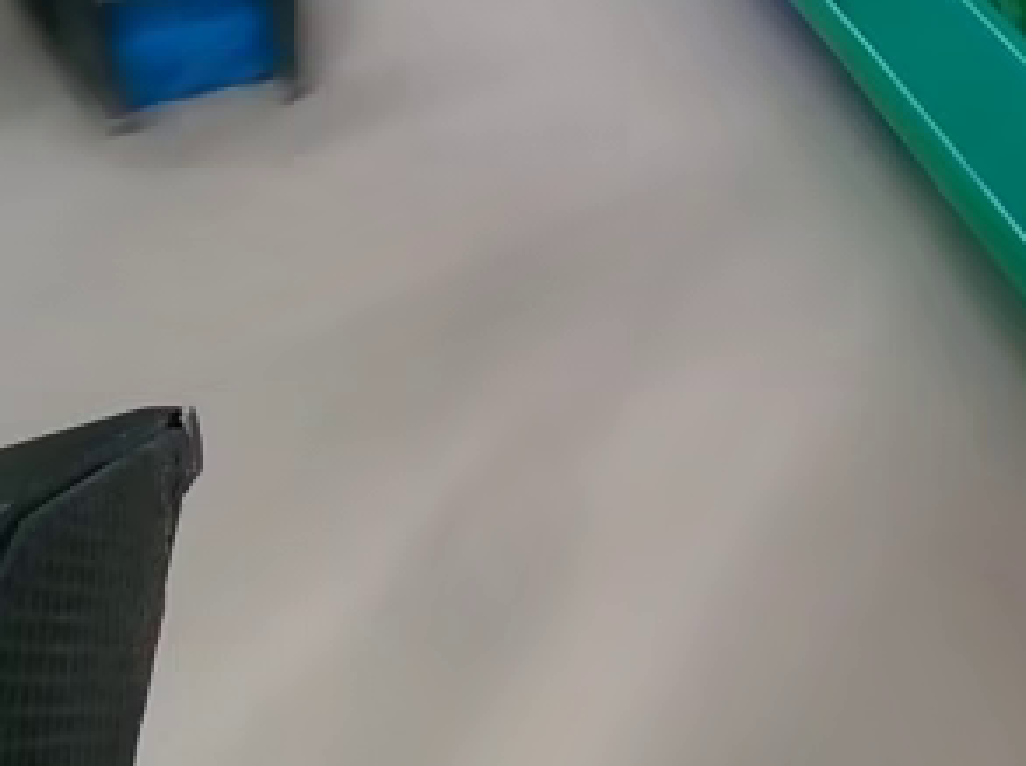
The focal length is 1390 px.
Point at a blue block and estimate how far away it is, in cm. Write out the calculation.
Pixel: (190, 40)
Endpoints: (112, 58), (269, 22)
Size in the image = sqrt((269 - 112)^2 + (58 - 22)^2) = 161 px
Actual size ≈ 3.2 cm
Depth = focal length * actual size / size in the image = 1390 * 3.2 / 161 = 27.6 cm
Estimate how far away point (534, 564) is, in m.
0.197
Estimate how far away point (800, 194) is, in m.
0.272
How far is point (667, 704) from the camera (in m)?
0.181
